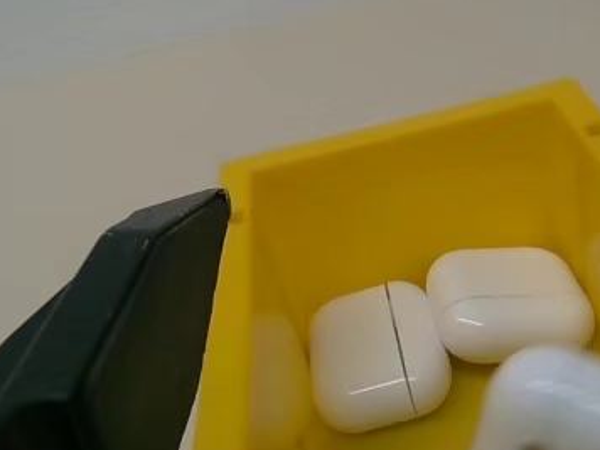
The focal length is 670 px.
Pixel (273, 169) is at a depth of 20.3 cm.
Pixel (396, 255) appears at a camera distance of 22.2 cm.
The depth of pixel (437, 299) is 20.2 cm.
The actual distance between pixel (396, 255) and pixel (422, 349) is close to 3.8 cm.
